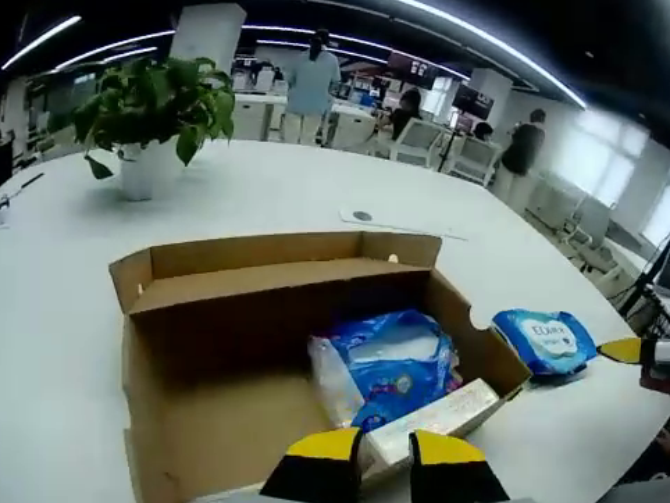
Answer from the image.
**Question:** Is it the spot at pixel (x=376, y=286) or the spot at pixel (x=480, y=254) that's closer to the camera?
**Answer:** Looking at the spot at pixel (x=376, y=286) and the spot at pixel (x=480, y=254), what sits nearer the lens is the spot at pixel (x=376, y=286).

**Question:** What is the true 3D distance from the spot at pixel (x=487, y=85) to the spot at pixel (x=473, y=400)? Roughly is fine.
**Answer:** The vector from the spot at pixel (x=487, y=85) to the spot at pixel (x=473, y=400) has a length of 588 centimeters.

**Question:** What depth would a depth sensor at the camera report for the spot at pixel (x=545, y=196)? Roughly is fine.
**Answer:** The picture puts the spot at pixel (x=545, y=196) at a depth of 333 centimeters.

**Question:** Tell me the distance between the spot at pixel (x=545, y=196) and the spot at pixel (x=206, y=116). Roughly is fine.
**Answer:** Going straight from the spot at pixel (x=545, y=196) to the spot at pixel (x=206, y=116) covers 429 centimeters.

**Question:** The spot at pixel (x=206, y=116) — depth? Roughly is fine.
**Answer:** Looking through the camera, the spot at pixel (x=206, y=116) is about 51 centimeters away.

**Question:** Need to know the nearer one: the spot at pixel (x=292, y=181) or the spot at pixel (x=473, y=400).
**Answer:** Checking the spot at pixel (x=292, y=181) against the spot at pixel (x=473, y=400), the one with less depth is the spot at pixel (x=473, y=400).

**Question:** What's the depth of the spot at pixel (x=487, y=85) in this frame? Roughly is fine.
**Answer:** Measured from the camera, the spot at pixel (x=487, y=85) is 431 centimeters away.

**Question:** The spot at pixel (x=292, y=181) is how far from the spot at pixel (x=480, y=254)? Roughly is fine.
**Answer:** As the crow flies, the spot at pixel (x=480, y=254) to the spot at pixel (x=292, y=181) is 46 centimeters.

